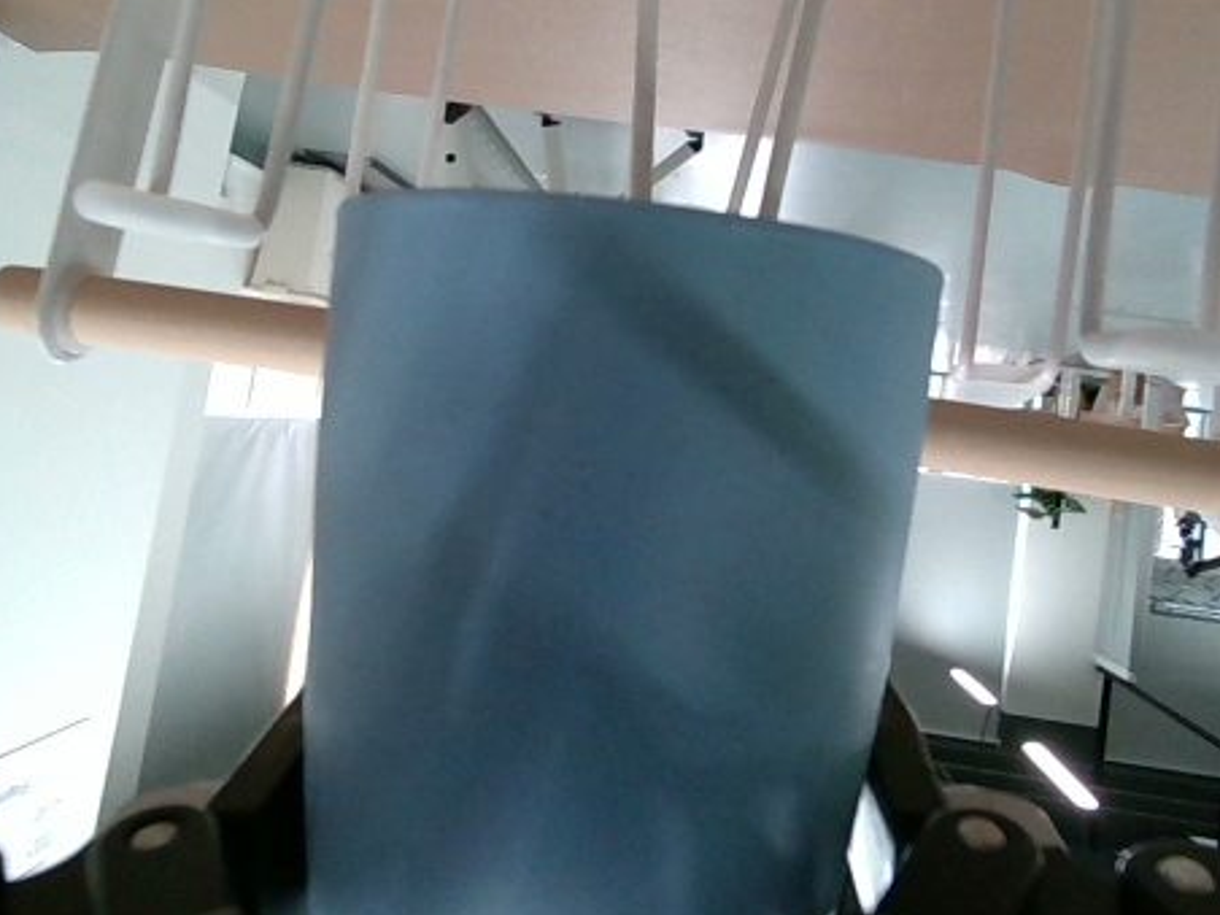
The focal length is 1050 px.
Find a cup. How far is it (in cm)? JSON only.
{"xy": [608, 573], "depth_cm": 9.3}
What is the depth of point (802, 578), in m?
0.099
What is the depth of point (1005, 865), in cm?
10.4
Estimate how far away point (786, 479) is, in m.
0.096
